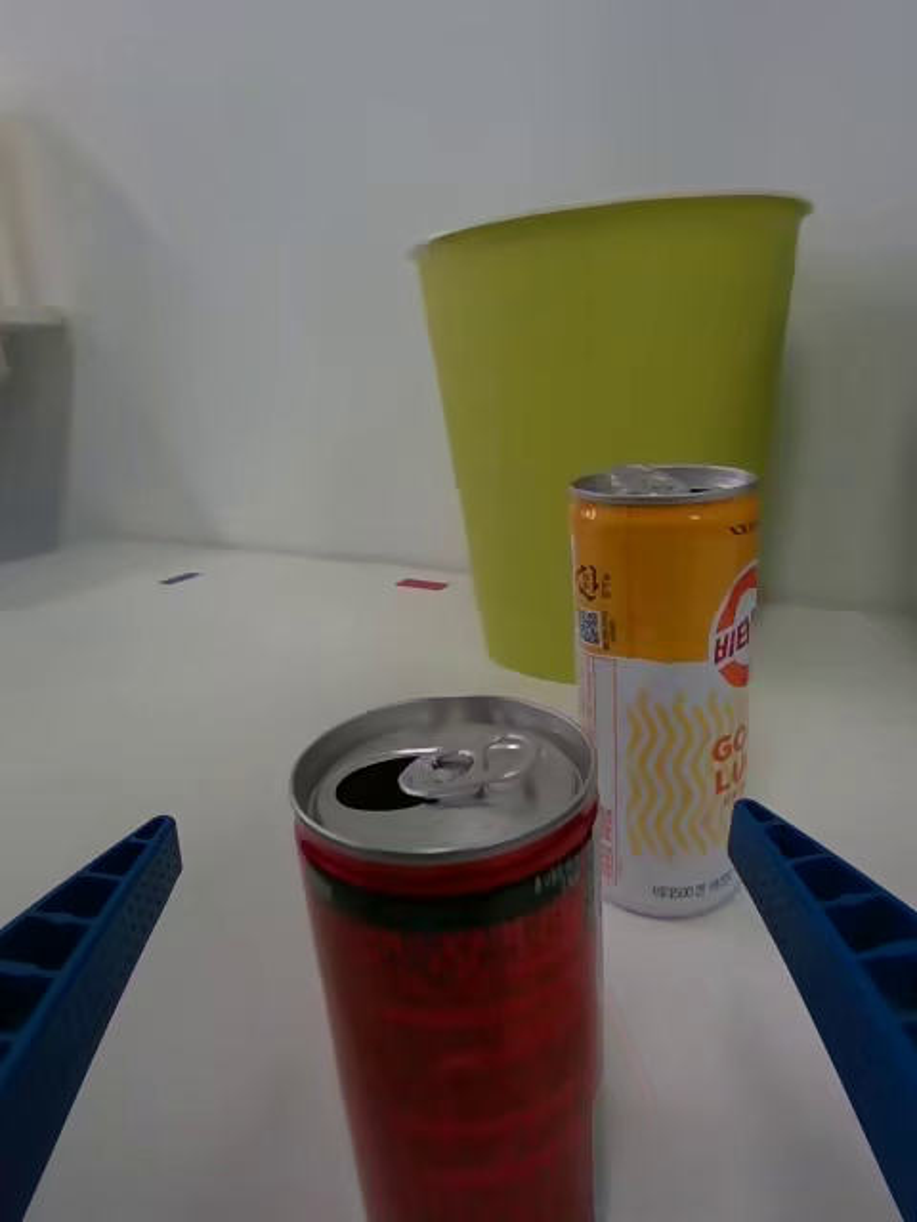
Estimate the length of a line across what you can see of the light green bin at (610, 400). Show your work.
Actual size ≈ 17.2 cm
Opposite edges: (452, 466), (778, 409)
Size in the image = sqrt((778 - 452)^2 + (466 - 409)^2) = 331 px
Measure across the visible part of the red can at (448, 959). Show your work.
Actual size ≈ 4.6 cm
Opposite edges: (317, 960), (594, 958)
Size in the image = sqrt((594 - 317)^2 + (960 - 958)^2) = 277 px
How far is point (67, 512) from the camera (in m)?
0.92
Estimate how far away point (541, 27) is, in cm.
45.6
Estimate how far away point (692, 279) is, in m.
0.32
